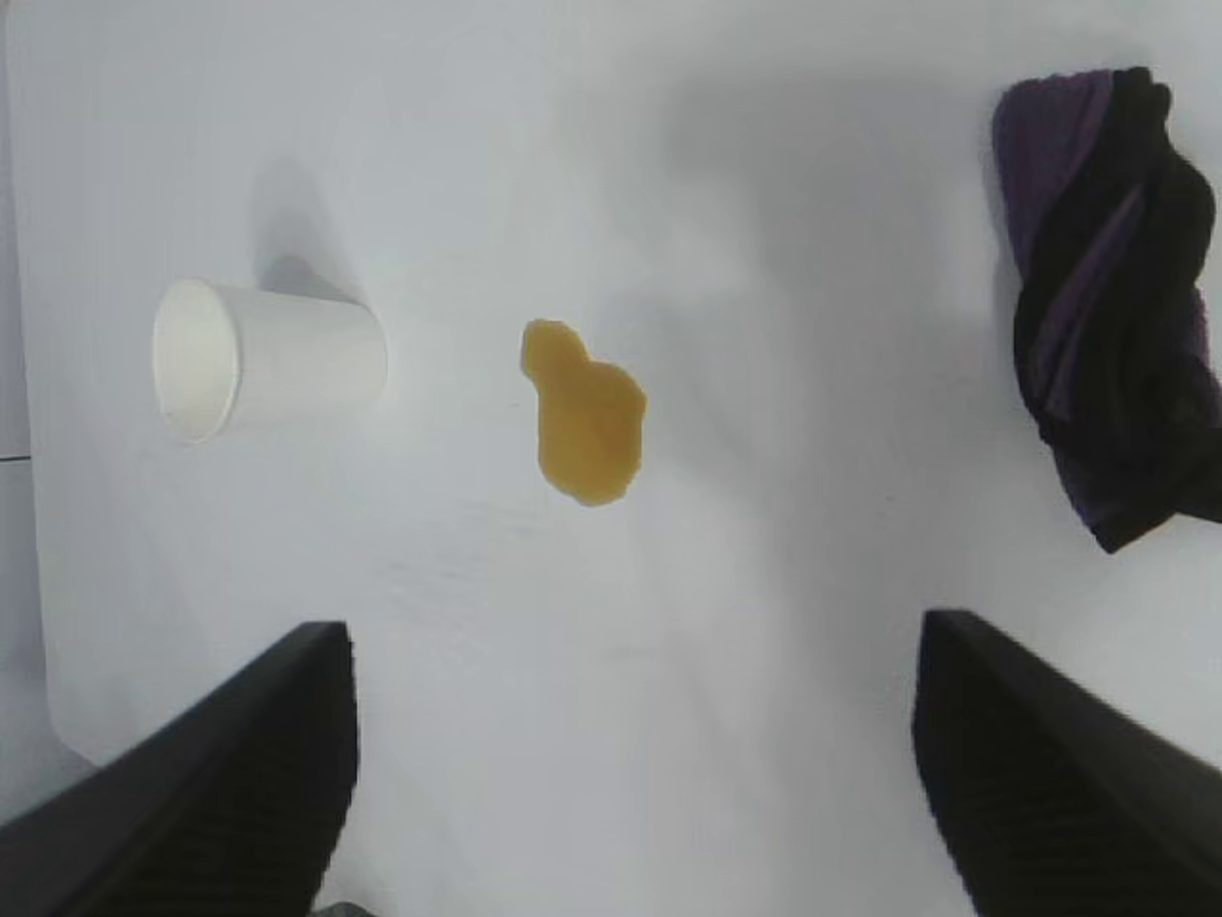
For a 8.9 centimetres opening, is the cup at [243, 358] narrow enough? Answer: yes
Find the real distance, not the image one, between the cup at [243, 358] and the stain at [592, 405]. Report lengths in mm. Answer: The distance of the cup at [243, 358] from the stain at [592, 405] is about 136 millimetres.
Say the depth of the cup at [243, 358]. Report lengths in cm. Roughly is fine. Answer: The cup at [243, 358] sits 38 centimetres from the camera.
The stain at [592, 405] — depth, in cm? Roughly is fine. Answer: Seen from the camera, the stain at [592, 405] lies at a depth of 37 centimetres.
